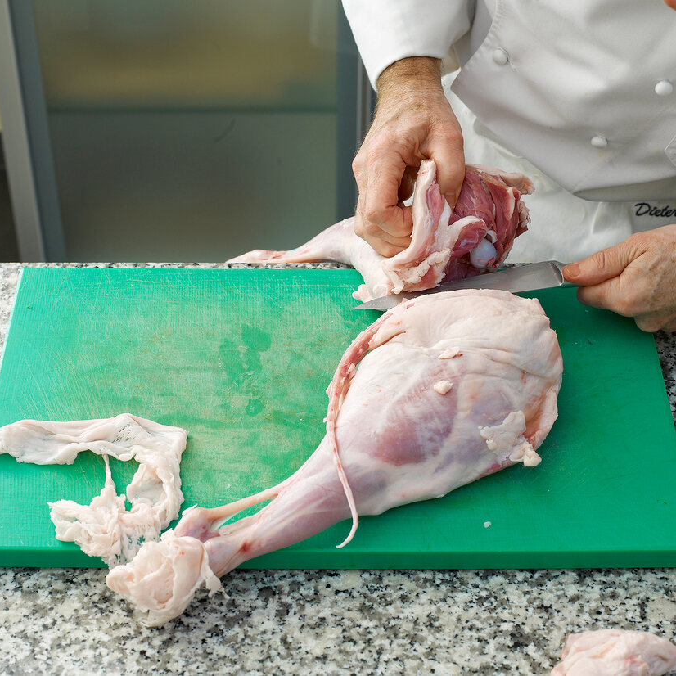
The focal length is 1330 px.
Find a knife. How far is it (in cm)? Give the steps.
Location: (486, 281)
Edges: (353, 308), (565, 263)
Size in the image = √((565 − 353)² + (308 − 263)²) = 217 px
Real size ≈ 20.2 cm
Distance = focal length × real size / size in the image = 1330 × 20.2 / 217 = 123.8 cm
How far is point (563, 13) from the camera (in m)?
1.266
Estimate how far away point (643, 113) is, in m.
1.290
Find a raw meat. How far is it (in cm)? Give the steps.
Location: (384, 438)
Edges: (135, 600), (549, 330)
Size in the image = √((549 − 135)² + (600 − 330)²) = 494 px
Real size ≈ 40.2 cm
Distance = focal length × real size / size in the image = 1330 × 40.2 / 494 = 108.2 cm
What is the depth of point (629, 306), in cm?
122.3
